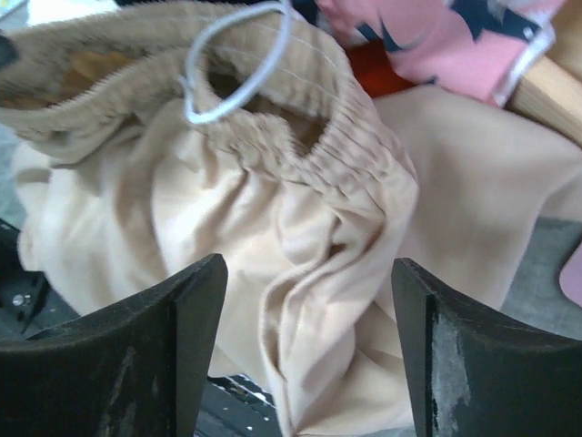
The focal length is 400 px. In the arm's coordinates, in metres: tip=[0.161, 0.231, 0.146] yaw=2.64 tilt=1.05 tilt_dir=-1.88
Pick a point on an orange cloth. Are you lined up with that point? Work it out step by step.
Orange cloth: pixel (377, 77)
Where the gripper would land, going straight down: (349, 268)
Error right in the picture ~ 0.007 m
Error up in the picture ~ 0.134 m
Picture right, in the arm's axes = (cos(yaw), sin(yaw)) = (cos(2.64), sin(2.64)) = (-0.877, 0.481)
Picture up, in the arm's axes = (-sin(yaw), cos(yaw)) = (-0.481, -0.877)
Move = error right * picture right + error up * picture up = 0.007 * (-0.877, 0.481) + 0.134 * (-0.481, -0.877) = (-0.071, -0.114) m
Goal = tip + move = (0.161, 0.231) + (-0.071, -0.114) = (0.090, 0.117) m
Length of the move = sqrt((-0.071)**2 + (-0.114)**2) = 0.134 m
Lined up (within 0.02 m)? 0.134 >= 0.02, so no
